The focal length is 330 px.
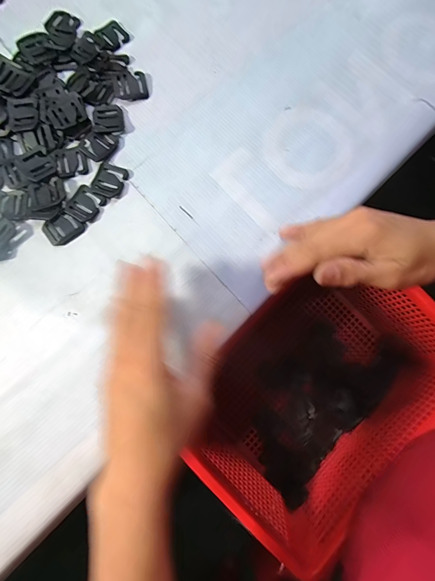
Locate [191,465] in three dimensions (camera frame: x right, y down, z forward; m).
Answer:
(-0.026, 0.173, 0.324)

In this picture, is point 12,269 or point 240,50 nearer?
point 12,269

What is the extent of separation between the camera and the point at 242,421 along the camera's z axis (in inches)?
16.76

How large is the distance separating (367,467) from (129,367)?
30.2 cm

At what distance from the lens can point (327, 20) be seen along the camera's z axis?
0.364 m

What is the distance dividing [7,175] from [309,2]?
38.5 centimetres

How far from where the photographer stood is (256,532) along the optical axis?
0.320 meters

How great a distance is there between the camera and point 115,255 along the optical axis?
0.311 meters

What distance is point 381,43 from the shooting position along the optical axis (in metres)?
0.352

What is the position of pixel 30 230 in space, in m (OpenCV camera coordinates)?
(-0.183, -0.058, 0.318)

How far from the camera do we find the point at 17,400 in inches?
11.32

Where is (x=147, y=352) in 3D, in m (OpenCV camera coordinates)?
(-0.046, 0.040, 0.215)

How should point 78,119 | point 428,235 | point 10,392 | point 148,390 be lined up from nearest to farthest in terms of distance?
point 148,390
point 428,235
point 10,392
point 78,119

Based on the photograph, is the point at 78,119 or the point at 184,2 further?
the point at 184,2

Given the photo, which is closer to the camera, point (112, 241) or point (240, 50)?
point (112, 241)

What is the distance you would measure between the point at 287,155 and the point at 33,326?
0.296 metres

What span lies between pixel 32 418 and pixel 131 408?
14.4 centimetres

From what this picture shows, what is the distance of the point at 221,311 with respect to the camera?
299mm

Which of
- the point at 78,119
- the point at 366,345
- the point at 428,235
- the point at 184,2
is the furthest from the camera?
the point at 366,345

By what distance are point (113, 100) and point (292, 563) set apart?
0.499 metres

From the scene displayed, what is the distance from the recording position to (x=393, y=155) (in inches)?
12.97

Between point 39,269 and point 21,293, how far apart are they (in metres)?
0.028

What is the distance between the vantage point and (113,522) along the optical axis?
0.639ft
